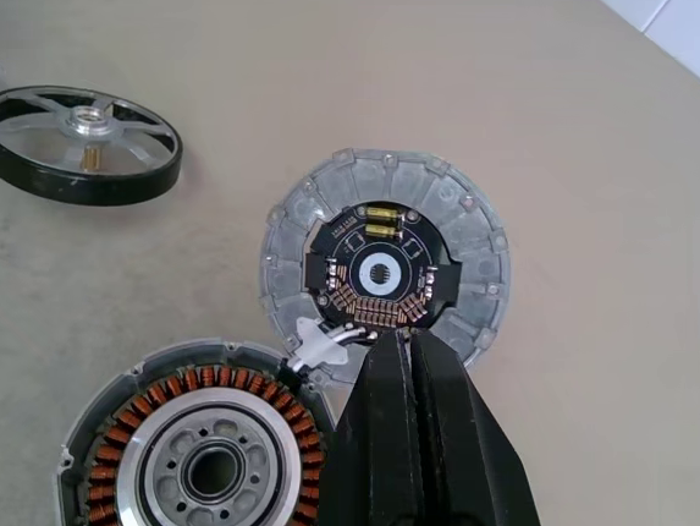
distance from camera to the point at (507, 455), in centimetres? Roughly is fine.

7 cm.

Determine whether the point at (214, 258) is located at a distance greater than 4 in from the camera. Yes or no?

Yes.

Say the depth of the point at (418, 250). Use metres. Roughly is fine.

0.18 m.

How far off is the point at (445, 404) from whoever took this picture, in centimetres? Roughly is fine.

7 cm.

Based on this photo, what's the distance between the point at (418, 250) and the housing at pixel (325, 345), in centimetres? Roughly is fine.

5 cm.

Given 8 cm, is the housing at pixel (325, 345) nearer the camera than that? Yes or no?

No.

